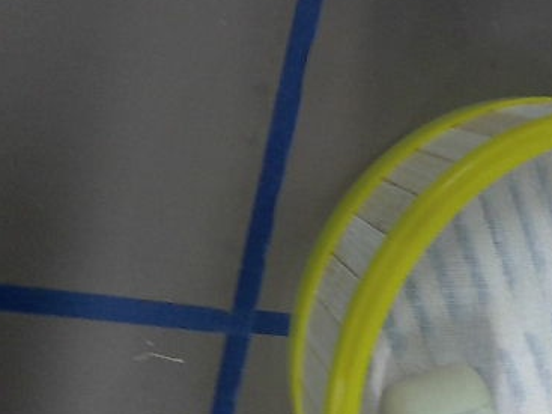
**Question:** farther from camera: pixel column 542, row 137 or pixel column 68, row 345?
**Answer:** pixel column 68, row 345

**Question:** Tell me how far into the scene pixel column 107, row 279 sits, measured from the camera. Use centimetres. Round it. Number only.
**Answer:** 27

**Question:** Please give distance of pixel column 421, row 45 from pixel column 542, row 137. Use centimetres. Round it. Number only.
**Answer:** 7

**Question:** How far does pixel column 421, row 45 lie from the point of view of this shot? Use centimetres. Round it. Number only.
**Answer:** 28

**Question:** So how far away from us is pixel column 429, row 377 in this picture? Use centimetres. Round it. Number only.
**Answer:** 27

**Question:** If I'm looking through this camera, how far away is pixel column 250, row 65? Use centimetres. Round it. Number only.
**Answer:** 26

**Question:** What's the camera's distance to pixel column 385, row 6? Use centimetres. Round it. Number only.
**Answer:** 27

